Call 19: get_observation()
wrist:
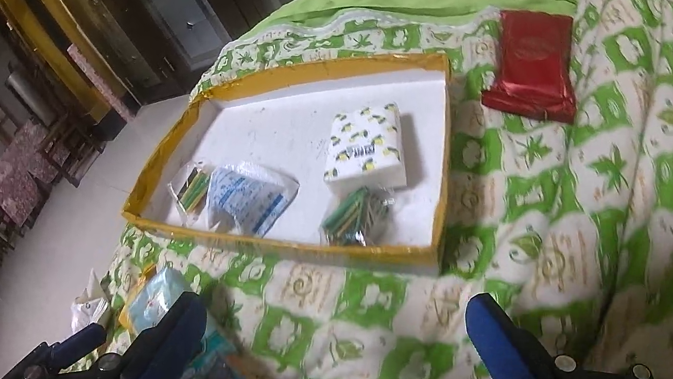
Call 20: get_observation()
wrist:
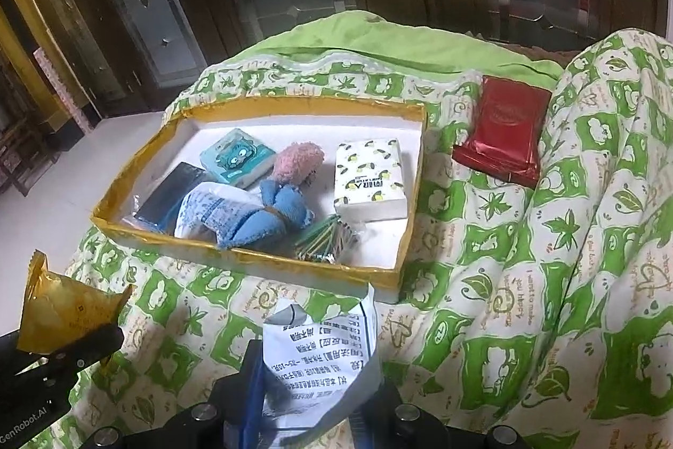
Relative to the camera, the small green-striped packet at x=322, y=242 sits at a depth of 223 mm.
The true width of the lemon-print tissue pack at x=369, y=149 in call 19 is 54 mm.
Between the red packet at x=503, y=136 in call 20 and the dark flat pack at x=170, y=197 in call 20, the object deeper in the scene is the dark flat pack.
